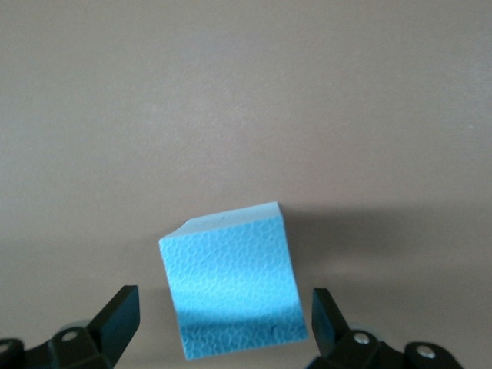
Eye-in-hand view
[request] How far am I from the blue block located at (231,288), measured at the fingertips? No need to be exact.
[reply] 3 centimetres
